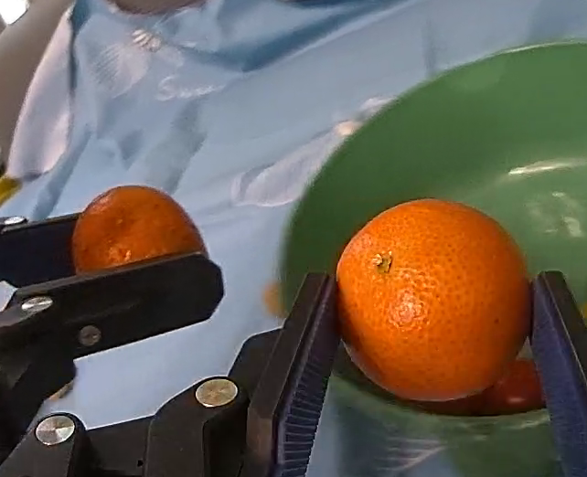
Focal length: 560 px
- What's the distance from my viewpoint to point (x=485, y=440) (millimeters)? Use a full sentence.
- The distance between the lens and point (x=485, y=440) is 145 mm.
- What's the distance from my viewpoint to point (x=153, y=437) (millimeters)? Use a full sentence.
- The distance between the lens and point (x=153, y=437) is 77 mm.
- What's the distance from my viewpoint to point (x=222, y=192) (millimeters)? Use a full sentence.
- The distance between the lens and point (x=222, y=192) is 419 mm.
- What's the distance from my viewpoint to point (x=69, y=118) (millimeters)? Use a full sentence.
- The distance between the lens and point (x=69, y=118) is 739 mm.
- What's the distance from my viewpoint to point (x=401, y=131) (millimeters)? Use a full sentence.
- The distance between the lens and point (x=401, y=131) is 289 mm.
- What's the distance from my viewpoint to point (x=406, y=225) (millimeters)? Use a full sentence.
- The distance between the lens and point (x=406, y=225) is 115 mm.
